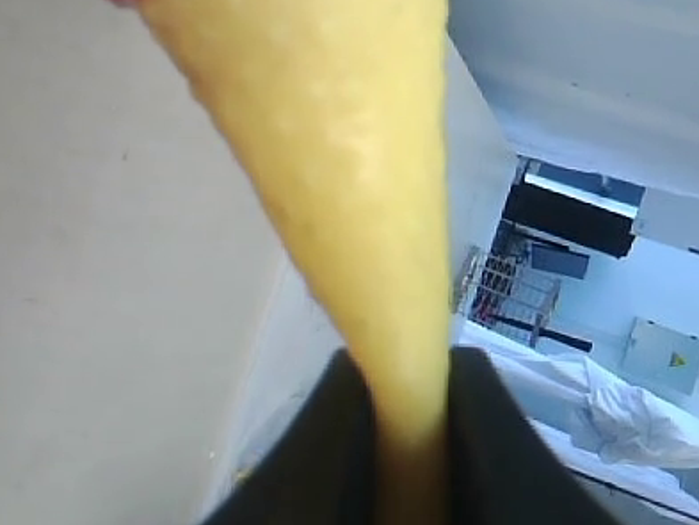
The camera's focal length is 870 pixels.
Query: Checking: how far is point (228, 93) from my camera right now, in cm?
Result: ~9.8 centimetres
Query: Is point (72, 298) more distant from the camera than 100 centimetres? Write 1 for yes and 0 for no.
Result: 0
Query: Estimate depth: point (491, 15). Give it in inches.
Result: ~49.8 inches
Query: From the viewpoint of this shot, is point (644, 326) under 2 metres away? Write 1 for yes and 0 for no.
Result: 0
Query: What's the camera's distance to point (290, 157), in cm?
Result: ~9.9 centimetres
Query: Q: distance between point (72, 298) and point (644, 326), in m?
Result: ~4.389 metres
